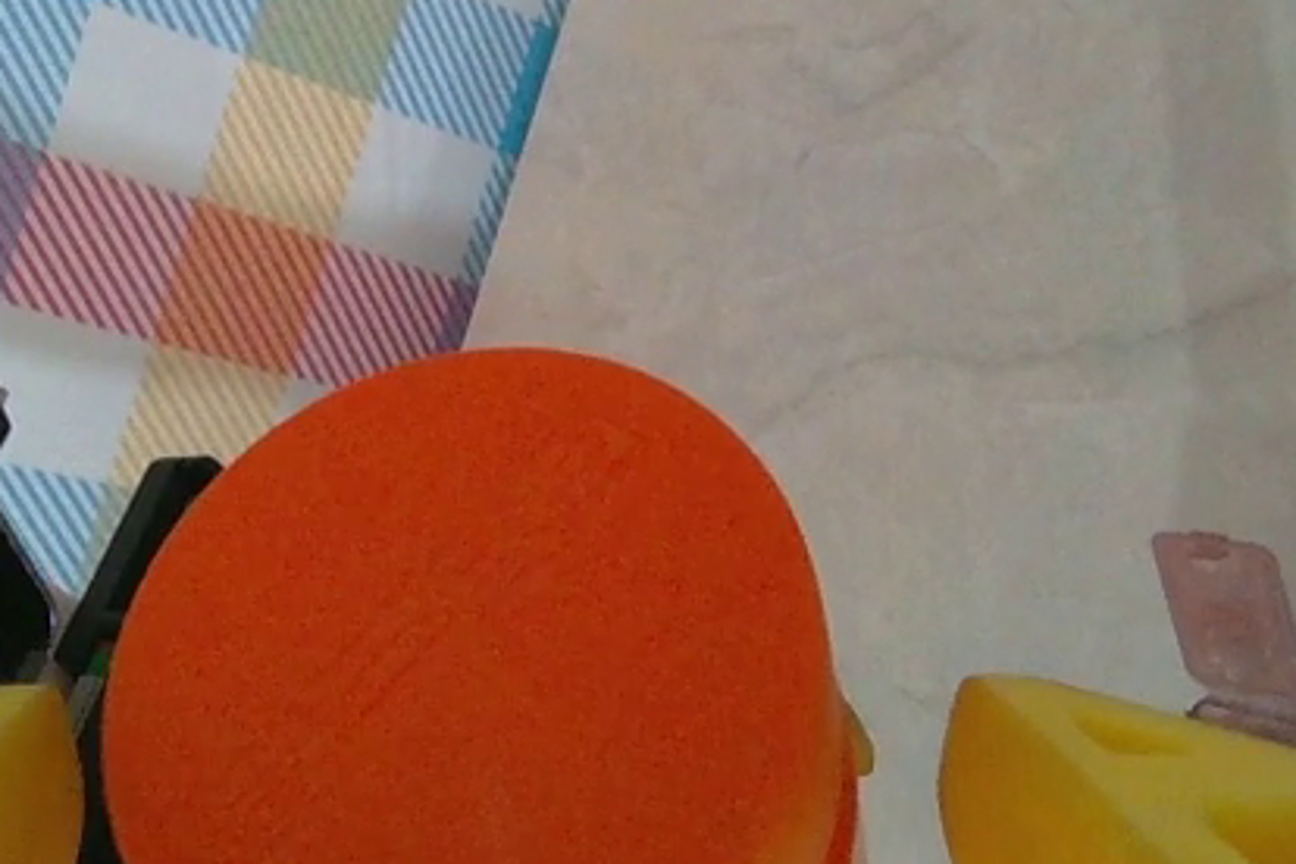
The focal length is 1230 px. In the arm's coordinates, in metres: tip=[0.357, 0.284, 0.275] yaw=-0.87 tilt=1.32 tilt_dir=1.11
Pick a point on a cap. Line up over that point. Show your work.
Cap: pixel (468, 687)
Spot straight below the gripper: (502, 746)
Offset right in the picture ≈ 0.014 m (as if seen from straight overhead; perspective puts the point's pixel left of the landing spot)
Offset up in the picture ≈ -0.002 m
Picture right, in the arm's axes = (cos(yaw), sin(yaw)) = (cos(-0.87), sin(-0.87)) = (0.645, -0.764)
Picture up, in the arm's axes = (-sin(yaw), cos(yaw)) = (0.764, 0.645)
Move = offset right · picture right + offset up · picture up = 0.014 · (0.645, -0.764) + (-0.002) · (0.764, 0.645) = (0.008, -0.012) m
Goal = tip + move = (0.357, 0.284) + (0.008, -0.012) = (0.365, 0.272) m
Length of the move = √(0.008² + (-0.012)²) = 0.014 m
Lined up before the move (within 0.02 m)? 0.014 < 0.02, so yes
